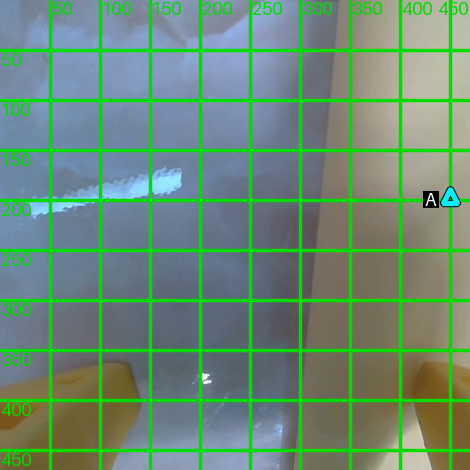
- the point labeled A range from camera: 89mm.
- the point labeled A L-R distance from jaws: 42mm right.
